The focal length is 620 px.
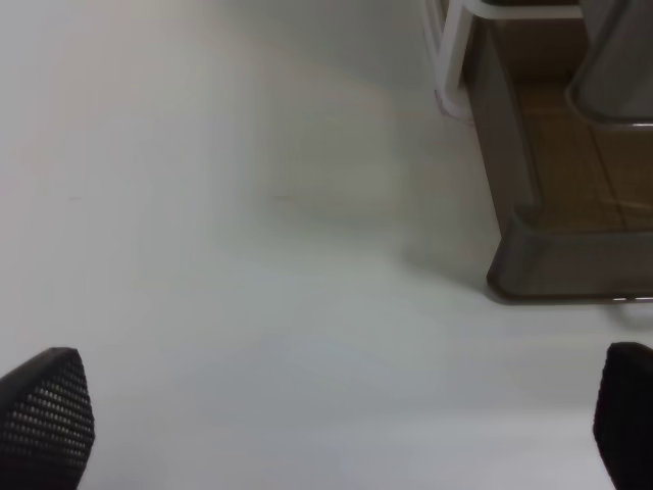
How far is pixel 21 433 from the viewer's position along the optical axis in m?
0.098

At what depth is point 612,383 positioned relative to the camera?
0.114m

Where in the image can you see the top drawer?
(622,70)

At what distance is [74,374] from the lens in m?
0.115

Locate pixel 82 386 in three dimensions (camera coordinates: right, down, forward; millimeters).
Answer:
(-47, 27, 119)

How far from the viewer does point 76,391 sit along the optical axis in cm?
11.6

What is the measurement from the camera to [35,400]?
10.1cm

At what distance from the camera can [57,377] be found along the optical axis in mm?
108

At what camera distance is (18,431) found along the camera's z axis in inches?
3.82

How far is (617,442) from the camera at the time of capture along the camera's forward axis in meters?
0.113
